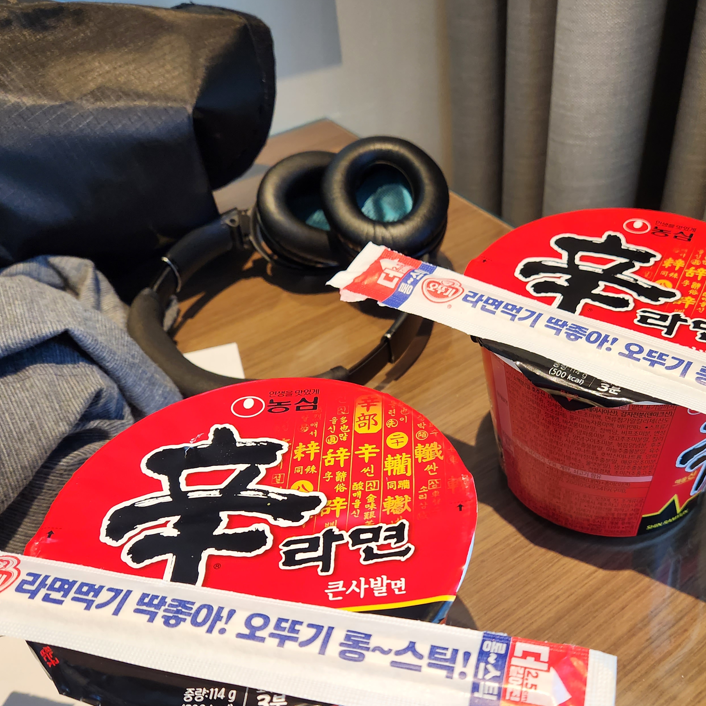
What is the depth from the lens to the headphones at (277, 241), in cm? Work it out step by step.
Opposite edges: (174, 384), (443, 174)
Physical span across the view ≈ 22.4 cm
Span in the image = √((443 - 174)² + (384 - 174)²) = 341 px
Focal length ≈ 760 px
Depth = focal length × physical span / span in the image = 760 × 22.4 / 341 = 49.9 cm
